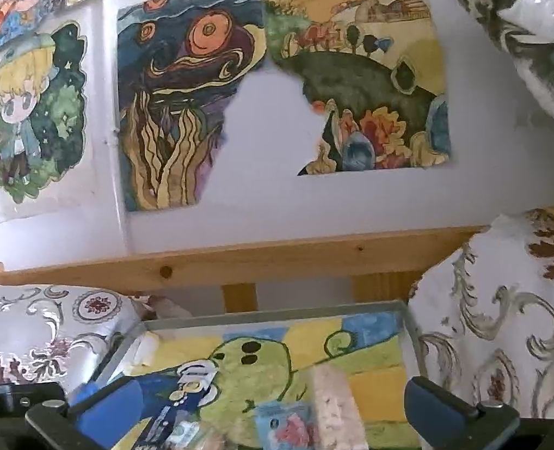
Which one is farther, camera-wise: the long pale rice-cracker pack seen at x=336, y=419 or the wooden rail seen at x=268, y=258?
Looks like the wooden rail.

Report the depth value at pixel x=529, y=432. I need it in inches.
That's 2.6 inches.

Of pixel x=369, y=84 and the light blue packet seen at x=287, y=432, which one is farther from the camera?
pixel x=369, y=84

For my depth test, please say which of pixel x=49, y=53 and pixel x=208, y=395 is the farther object.
The farther one is pixel x=49, y=53.

What's the 3D distance the light blue packet seen at x=287, y=432 to the wooden rail seen at x=268, y=258, in inches?
Roughly 11.1 inches in a straight line.

Could you work out the distance between the long pale rice-cracker pack seen at x=336, y=419 and pixel x=369, y=84, in inches?
Roughly 18.7 inches.

In three-dimensional space, how far apart are pixel x=49, y=53 and pixel x=11, y=178, in inches?
Approximately 9.9 inches.

